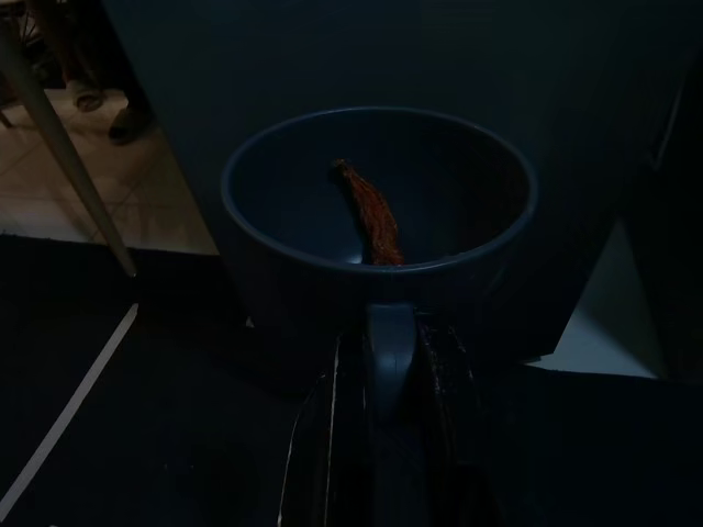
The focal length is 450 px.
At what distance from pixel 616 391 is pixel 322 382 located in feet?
3.12

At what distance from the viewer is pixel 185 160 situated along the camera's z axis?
1.660 ft

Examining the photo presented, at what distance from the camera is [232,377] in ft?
2.92

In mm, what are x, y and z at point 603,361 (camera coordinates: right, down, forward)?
(550, 224, 962)

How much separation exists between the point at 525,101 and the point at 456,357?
1.627ft

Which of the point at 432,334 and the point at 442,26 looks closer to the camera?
the point at 432,334

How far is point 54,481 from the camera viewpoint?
2.689ft

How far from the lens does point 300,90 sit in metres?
0.46

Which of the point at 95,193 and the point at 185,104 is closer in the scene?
the point at 185,104

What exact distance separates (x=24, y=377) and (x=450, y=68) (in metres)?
1.04

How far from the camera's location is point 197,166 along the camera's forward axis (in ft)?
1.69

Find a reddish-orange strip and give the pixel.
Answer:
(374, 219)

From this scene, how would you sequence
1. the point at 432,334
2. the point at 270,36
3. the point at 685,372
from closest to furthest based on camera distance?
the point at 432,334 → the point at 270,36 → the point at 685,372

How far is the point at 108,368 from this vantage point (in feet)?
3.11

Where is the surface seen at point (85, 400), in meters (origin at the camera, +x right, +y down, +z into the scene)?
(-0.546, 0.291, 0.912)

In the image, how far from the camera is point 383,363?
0.09 meters

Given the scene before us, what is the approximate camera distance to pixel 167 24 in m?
0.40
